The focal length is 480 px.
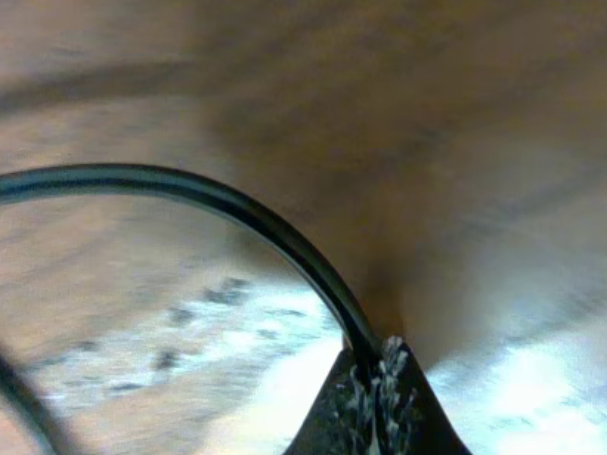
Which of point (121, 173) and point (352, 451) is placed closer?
point (352, 451)

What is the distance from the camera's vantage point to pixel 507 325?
0.283ft

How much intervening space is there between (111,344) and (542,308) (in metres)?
0.089

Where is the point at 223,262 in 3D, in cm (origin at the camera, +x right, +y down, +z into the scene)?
(-1.5, 0.7, 9.3)

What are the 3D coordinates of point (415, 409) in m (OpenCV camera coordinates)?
(0.017, 0.027, 0.070)

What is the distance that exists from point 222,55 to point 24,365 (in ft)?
0.289

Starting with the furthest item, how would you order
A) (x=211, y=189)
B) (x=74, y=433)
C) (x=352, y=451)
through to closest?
(x=74, y=433) > (x=211, y=189) > (x=352, y=451)

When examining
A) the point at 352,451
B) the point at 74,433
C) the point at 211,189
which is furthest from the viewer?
the point at 74,433

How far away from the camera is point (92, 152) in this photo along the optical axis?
3.49 inches

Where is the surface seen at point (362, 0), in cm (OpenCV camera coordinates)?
(0.9, -3.2, 6.7)

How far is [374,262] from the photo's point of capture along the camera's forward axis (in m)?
0.086

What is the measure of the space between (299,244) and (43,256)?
0.173 feet

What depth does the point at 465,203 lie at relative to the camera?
7.7 cm

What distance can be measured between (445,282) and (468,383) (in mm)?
25

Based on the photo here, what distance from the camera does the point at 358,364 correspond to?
8.8cm

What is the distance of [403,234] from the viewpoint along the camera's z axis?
0.270ft

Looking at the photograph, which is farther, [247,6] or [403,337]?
[403,337]

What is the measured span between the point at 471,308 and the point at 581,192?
0.028 meters

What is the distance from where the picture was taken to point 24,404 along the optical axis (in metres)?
0.124

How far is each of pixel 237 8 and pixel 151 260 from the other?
0.050 meters

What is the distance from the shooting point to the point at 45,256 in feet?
0.333

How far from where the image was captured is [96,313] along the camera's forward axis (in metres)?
0.106

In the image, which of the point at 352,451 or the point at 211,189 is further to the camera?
the point at 211,189
